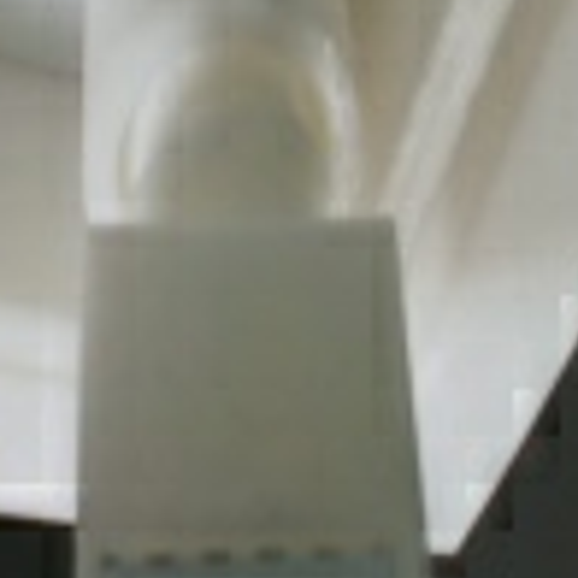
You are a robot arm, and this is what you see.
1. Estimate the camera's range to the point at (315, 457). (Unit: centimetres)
7.6
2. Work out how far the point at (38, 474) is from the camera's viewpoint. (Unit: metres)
0.128
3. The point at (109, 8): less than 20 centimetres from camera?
yes
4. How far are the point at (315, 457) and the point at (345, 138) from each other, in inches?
1.2
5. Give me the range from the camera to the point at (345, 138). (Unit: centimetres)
10.0
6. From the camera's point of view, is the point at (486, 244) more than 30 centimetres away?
no
